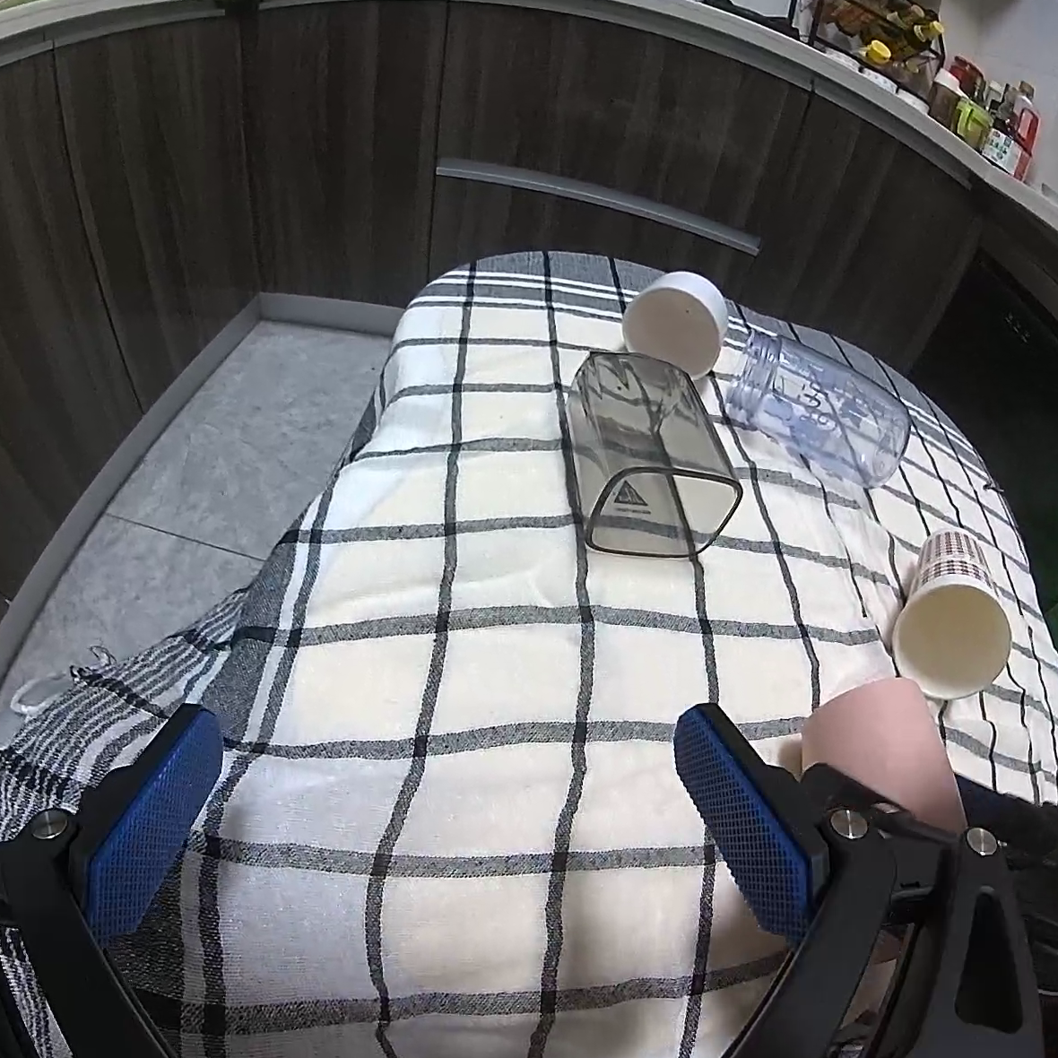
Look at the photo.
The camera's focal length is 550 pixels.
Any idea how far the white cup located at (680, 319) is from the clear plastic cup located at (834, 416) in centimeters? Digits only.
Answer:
11.7
